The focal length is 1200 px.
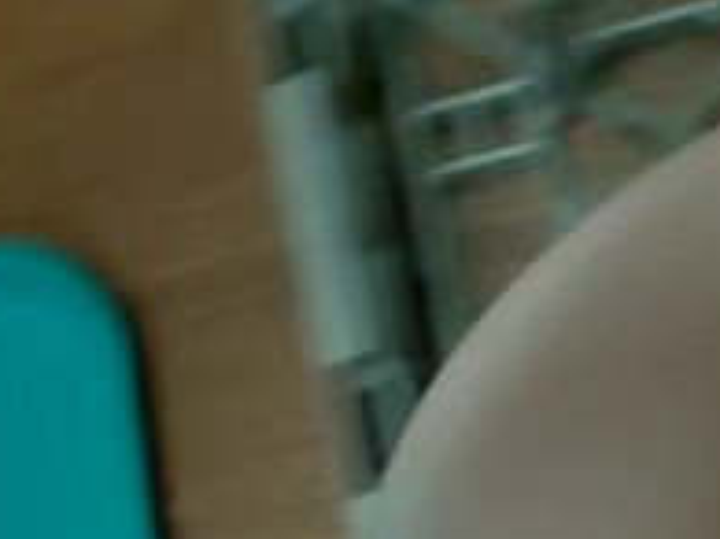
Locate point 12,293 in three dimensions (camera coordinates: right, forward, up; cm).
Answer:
(-11.7, 40.1, -0.9)

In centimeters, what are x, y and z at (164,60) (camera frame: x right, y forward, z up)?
(-6.5, 40.3, 6.8)

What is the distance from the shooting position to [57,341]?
0.394m

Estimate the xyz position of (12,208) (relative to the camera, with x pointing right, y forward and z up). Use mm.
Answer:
(-119, 411, 20)

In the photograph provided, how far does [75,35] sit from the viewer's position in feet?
1.359

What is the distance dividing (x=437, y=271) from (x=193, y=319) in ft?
0.278

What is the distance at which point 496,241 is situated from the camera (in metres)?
0.352

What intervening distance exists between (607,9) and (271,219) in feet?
0.393

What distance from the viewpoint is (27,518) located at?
0.389 meters

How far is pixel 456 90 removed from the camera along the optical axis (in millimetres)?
356

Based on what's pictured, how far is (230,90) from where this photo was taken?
0.395 meters

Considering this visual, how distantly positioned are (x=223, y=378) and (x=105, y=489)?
2.08 inches

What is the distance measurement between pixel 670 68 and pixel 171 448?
0.191 metres

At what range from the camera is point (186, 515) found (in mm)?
377

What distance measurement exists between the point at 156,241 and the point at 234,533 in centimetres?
9.8

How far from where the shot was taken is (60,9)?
1.368ft

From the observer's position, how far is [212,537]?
37.3 cm

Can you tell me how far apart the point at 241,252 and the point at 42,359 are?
77 mm
